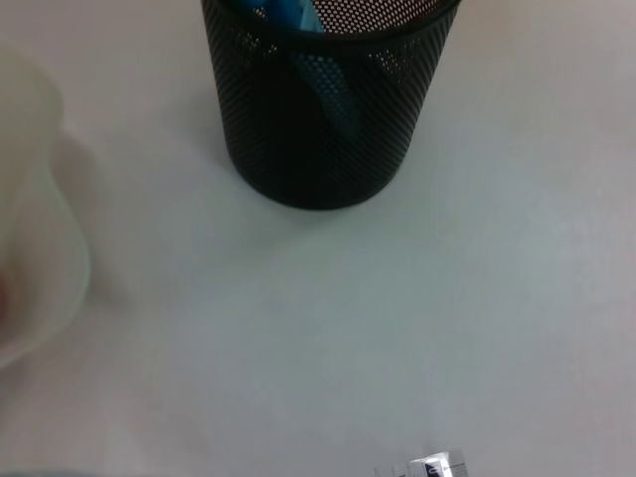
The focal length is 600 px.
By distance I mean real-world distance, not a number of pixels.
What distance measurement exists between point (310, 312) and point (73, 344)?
0.290 feet

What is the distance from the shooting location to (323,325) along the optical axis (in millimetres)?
230

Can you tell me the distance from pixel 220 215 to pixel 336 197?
4.8cm

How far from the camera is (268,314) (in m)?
0.232

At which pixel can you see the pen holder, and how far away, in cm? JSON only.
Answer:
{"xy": [323, 110], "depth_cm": 19.0}

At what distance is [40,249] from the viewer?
21.3 cm

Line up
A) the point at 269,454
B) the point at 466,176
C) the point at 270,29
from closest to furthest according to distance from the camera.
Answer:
1. the point at 270,29
2. the point at 269,454
3. the point at 466,176

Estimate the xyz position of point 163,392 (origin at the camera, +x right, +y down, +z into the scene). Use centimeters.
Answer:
(-5.3, 5.5, 21.9)

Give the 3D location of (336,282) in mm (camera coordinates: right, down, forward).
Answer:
(10, 17, 237)

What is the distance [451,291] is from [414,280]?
1.5 centimetres

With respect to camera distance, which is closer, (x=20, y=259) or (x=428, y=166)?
(x=20, y=259)

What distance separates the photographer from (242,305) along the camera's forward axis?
0.233 meters

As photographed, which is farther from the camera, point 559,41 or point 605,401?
point 559,41

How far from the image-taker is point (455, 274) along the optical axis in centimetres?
24.0

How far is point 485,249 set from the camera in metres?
0.245

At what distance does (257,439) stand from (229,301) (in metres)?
0.052

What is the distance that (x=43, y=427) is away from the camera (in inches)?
8.40

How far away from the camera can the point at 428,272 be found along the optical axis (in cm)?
24.0
